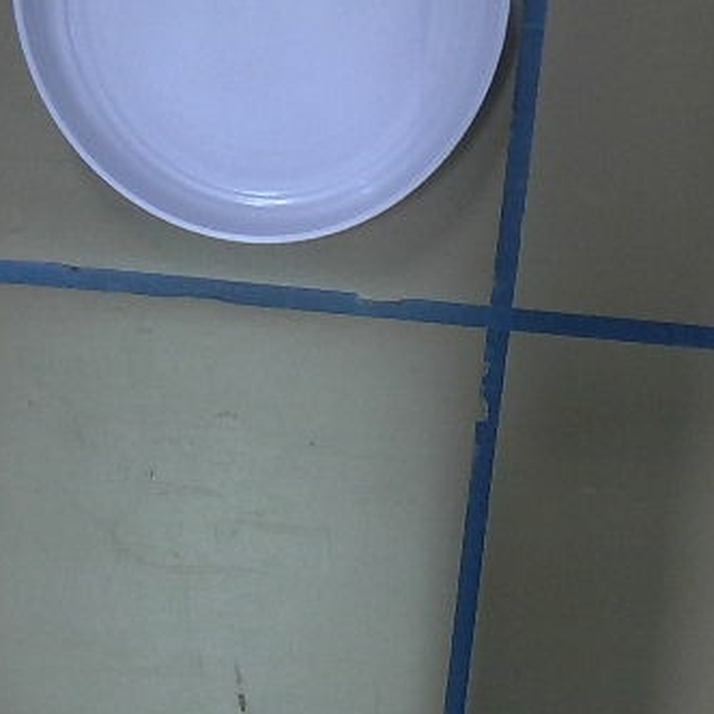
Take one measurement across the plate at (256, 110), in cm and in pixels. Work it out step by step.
Physical span ≈ 17.3 cm
Edge pixels: (50, 111), (476, 111)
Apparent span = 476 - 50 = 426 px
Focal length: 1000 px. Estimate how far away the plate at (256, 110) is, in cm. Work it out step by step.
Depth = focal length × physical span / apparent span = 1000 × 17.3 / 426 = 40.6 cm
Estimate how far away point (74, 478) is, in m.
0.465
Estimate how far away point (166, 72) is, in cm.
42.2
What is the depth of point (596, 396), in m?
0.450
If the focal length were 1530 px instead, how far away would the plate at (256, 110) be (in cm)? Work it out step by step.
Depth = focal length × physical span / apparent span = 1530 × 17.3 / 426 = 62.1 cm
